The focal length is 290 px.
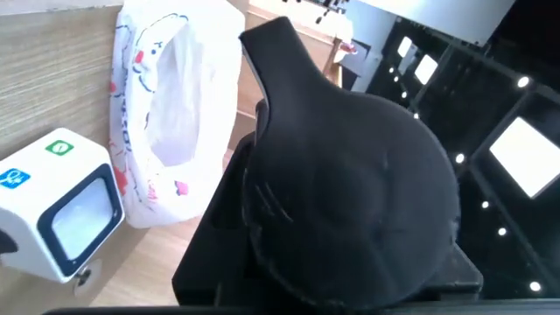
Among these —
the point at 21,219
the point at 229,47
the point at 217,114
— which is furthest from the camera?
the point at 217,114

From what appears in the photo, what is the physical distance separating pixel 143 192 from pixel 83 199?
11.9cm

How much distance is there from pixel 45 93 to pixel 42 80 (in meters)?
0.013

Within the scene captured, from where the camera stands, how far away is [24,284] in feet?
1.038

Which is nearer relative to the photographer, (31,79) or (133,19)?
(31,79)

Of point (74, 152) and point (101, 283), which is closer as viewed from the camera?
point (74, 152)

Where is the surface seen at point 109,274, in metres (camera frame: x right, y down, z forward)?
(-0.308, 0.216, 0.518)

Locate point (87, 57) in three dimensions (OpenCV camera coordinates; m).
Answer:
(-0.192, -0.100, 0.285)

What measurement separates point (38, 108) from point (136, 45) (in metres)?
0.106

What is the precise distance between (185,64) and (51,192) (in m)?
0.291

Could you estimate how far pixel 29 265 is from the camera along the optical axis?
257 mm

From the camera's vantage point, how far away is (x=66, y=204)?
0.245 meters

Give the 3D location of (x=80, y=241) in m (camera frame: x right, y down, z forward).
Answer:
(-0.193, 0.084, 0.277)

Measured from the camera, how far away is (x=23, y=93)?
233 millimetres

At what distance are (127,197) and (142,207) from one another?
0.025 meters

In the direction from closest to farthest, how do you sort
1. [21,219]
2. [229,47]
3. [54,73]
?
1. [21,219]
2. [54,73]
3. [229,47]

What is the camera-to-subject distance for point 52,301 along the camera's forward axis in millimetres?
379

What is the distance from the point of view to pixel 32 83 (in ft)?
0.782

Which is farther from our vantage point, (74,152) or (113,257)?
(113,257)

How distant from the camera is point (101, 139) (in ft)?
1.158

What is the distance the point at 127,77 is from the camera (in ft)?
1.009

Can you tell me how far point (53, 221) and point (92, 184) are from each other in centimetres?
4.6

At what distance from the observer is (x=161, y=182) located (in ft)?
1.264
